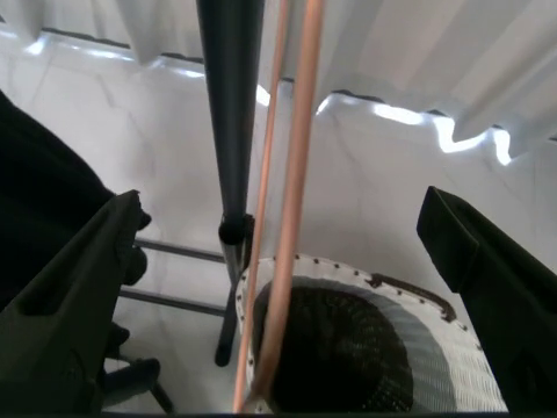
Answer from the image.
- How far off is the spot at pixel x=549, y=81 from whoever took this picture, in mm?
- Around 949 mm.
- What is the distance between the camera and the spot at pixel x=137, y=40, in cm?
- Around 108.9 cm.
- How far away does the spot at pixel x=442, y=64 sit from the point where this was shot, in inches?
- Around 39.3 in.
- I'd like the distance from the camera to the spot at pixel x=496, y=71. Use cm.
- Around 97.1 cm.
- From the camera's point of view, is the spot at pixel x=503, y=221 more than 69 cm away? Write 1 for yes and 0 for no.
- 1
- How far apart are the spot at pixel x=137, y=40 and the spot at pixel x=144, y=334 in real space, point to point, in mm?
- Around 859 mm.
